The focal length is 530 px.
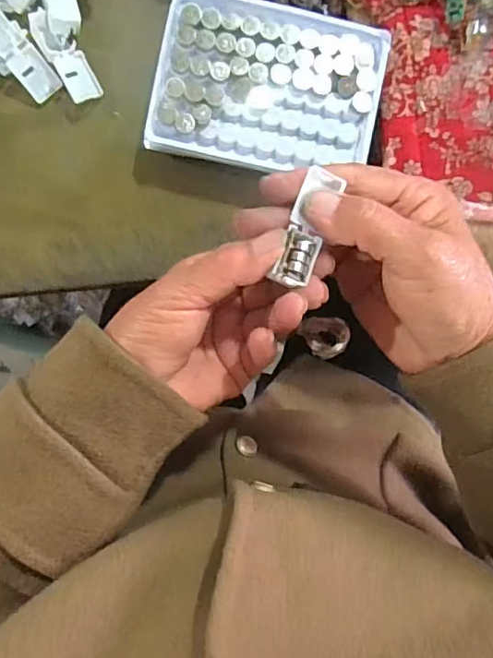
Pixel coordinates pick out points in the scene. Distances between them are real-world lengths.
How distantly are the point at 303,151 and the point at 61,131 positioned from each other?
0.146 meters

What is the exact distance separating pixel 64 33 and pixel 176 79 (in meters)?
0.077

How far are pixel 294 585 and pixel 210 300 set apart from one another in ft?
0.427

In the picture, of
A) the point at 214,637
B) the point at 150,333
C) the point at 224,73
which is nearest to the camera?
the point at 214,637

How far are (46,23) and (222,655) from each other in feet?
1.110

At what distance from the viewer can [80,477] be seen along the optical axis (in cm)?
24.4

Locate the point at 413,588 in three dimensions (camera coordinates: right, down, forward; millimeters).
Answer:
(76, 118, 238)

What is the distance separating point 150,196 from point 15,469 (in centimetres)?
18.0

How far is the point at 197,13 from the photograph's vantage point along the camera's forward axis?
1.010 ft

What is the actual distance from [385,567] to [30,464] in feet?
0.562

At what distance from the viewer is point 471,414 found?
10.11 inches

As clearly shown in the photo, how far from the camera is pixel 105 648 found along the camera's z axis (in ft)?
0.653

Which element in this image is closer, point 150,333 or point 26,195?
point 150,333

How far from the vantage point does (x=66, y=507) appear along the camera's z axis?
24.1cm

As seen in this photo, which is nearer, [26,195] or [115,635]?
[115,635]

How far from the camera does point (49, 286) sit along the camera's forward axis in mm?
328

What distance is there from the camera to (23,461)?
9.47 inches

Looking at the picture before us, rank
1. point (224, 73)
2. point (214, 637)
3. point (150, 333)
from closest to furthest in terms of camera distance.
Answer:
point (214, 637)
point (150, 333)
point (224, 73)

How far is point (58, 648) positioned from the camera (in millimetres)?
194

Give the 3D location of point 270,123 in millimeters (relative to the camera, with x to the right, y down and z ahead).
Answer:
(14, -121, 317)

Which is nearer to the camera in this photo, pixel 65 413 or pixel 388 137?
pixel 65 413

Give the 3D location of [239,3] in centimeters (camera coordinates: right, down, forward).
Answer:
(-0.4, -18.6, 31.1)

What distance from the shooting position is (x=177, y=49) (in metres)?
0.306
